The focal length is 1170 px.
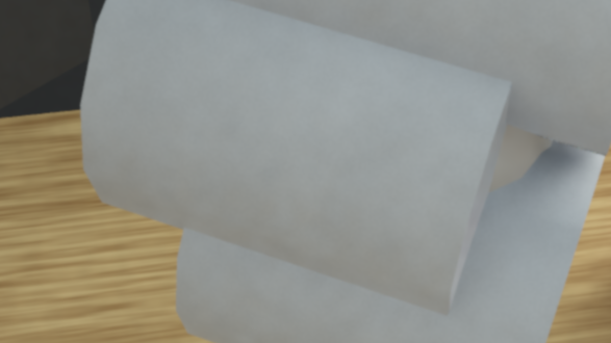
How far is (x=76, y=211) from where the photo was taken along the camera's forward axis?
64.0 centimetres

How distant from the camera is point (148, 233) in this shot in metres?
0.63

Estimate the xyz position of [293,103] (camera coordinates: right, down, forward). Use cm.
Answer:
(-0.3, -1.9, 32.3)

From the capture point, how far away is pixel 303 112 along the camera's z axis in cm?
32.3

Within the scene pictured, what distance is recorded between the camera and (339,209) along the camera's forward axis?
0.33 meters

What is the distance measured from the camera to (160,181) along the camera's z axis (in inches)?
13.72

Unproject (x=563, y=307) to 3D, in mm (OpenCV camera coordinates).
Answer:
(135, 71, 605)

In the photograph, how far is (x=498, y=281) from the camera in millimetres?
345

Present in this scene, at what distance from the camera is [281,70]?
0.32 metres

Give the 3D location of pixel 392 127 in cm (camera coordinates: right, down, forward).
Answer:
(2.4, -1.2, 31.7)

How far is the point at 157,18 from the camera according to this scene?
0.33m

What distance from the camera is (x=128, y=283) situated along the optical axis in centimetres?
61.1
